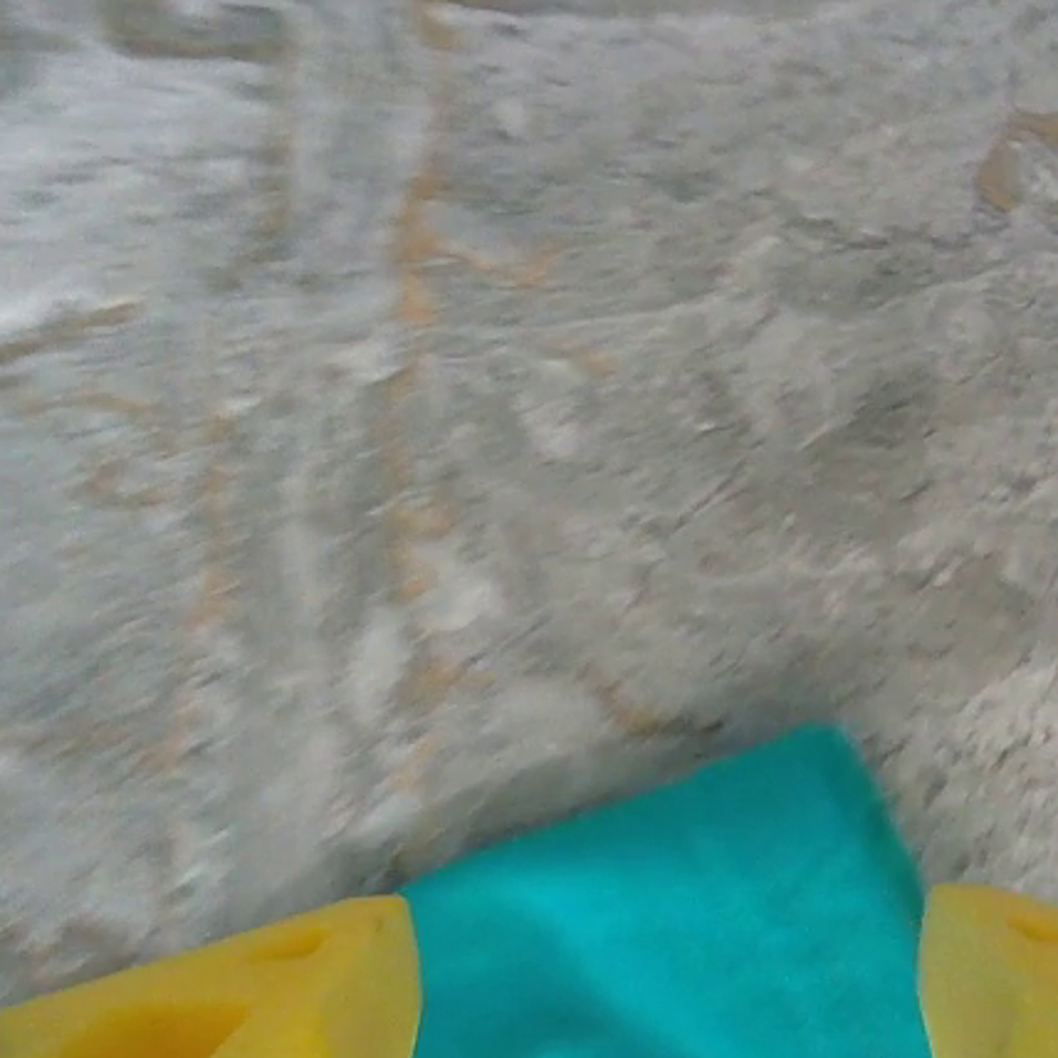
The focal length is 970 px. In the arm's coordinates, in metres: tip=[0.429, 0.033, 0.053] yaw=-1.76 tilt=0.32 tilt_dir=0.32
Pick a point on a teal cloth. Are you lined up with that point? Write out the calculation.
Teal cloth: at (673, 977)
Going straight down, the gripper lands at: (705, 810)
Error right in the image ≈ -0.004 m
Error up in the image ≈ -0.022 m
Image right, in the arm's axes = (cos(yaw), sin(yaw)) = (cos(-1.76), sin(-1.76)) = (-0.188, -0.982)
Image up, in the arm's axes = (-sin(yaw), cos(yaw)) = (0.982, -0.188)
Move = error right × image right + error up × image up = -0.004 × (-0.188, -0.982) + (-0.022) × (0.982, -0.188) = (-0.021, 0.008) m
Target = tip + move = (0.429, 0.033) + (-0.021, 0.008) = (0.408, 0.041) m
Distance to move = √((-0.021)² + 0.008²) = 0.022 m
Lined up (within 0.02 m)? 0.022 ≥ 0.02, so no
